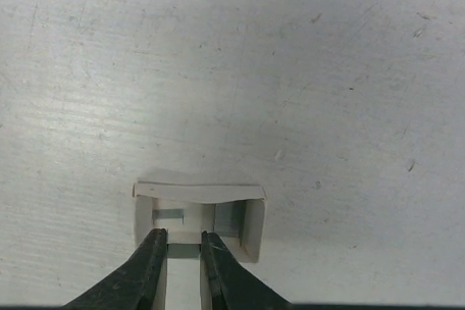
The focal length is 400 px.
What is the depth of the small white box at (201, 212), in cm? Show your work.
Real span ≈ 5.4 cm
Edge pixels: (136, 202), (263, 223)
Span in pixels = √((263 − 136)² + (223 − 202)²) = 129 px
Depth = focal length × real span ÷ span in pixels = 400 × 5.4 ÷ 129 = 16.7 cm
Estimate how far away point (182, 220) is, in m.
0.171
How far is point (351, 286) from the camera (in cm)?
18.7
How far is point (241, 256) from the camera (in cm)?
17.5
